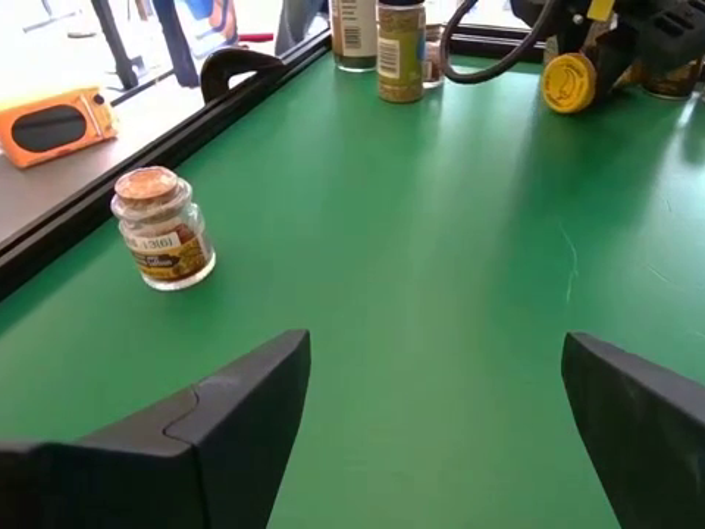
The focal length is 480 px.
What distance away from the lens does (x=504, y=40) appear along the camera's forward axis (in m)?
0.537

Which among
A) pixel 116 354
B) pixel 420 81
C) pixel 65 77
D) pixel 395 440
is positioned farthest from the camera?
pixel 65 77

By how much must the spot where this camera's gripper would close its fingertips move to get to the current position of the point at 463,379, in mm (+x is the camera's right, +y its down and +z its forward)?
(32, 34, 109)

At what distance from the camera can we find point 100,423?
21.5cm

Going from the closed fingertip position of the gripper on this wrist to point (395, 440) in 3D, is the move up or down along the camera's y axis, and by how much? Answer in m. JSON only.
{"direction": "down", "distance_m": 0.053}

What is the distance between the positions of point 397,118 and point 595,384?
0.375 meters

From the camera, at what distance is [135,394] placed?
0.226 meters

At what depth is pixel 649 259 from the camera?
268 millimetres

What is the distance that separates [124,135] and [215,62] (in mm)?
2061

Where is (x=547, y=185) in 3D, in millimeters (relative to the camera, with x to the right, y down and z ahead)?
(141, -57, 333)

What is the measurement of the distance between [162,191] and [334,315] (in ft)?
0.349

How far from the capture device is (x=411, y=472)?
0.612ft

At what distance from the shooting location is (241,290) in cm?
27.3

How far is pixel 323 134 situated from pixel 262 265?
16.8cm

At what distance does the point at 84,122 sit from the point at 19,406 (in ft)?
7.586

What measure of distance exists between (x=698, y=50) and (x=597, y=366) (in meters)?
0.391

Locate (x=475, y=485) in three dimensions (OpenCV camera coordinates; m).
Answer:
(0.048, 0.086, 0.180)

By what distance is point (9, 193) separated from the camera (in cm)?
193.6

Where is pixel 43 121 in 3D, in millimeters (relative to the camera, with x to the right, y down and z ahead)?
(-1282, -596, 2097)

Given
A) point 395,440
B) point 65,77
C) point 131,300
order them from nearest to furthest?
point 395,440 → point 131,300 → point 65,77

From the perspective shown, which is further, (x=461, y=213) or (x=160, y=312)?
(x=461, y=213)

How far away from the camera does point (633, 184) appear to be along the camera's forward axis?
32.8 cm

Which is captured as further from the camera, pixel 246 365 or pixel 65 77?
pixel 65 77

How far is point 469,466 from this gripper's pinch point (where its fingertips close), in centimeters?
10.3

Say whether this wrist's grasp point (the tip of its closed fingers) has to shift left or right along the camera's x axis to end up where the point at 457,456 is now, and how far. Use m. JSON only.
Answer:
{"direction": "right", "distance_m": 0.023}

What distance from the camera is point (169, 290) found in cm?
27.5

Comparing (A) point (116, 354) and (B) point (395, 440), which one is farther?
(A) point (116, 354)
